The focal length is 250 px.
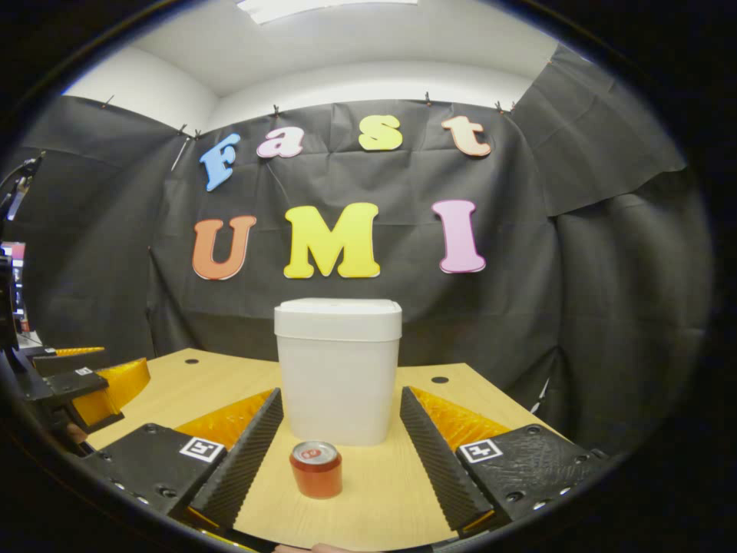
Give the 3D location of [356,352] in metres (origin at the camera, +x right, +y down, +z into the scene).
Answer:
(-0.016, 0.129, 0.353)

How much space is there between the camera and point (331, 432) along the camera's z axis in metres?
0.36

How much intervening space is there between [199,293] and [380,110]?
1285 mm

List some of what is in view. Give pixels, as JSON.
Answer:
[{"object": "pop can", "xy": [316, 469]}]

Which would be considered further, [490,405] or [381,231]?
[381,231]

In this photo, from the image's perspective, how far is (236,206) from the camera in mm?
913

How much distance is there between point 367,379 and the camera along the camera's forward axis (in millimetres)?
353

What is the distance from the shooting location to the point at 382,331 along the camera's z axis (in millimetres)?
352

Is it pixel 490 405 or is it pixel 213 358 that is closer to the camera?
pixel 490 405

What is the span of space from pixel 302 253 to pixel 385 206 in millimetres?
365

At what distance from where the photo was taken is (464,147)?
850 millimetres

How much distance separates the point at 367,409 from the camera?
1.159 ft

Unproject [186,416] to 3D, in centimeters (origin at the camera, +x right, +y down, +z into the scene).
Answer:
(-40.5, 36.4, 34.9)

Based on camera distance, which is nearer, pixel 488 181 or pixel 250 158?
pixel 488 181

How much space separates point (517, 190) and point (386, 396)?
37.82 inches

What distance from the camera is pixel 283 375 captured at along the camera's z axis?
369mm

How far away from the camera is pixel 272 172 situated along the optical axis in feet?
3.02

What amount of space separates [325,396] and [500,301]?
0.73 m
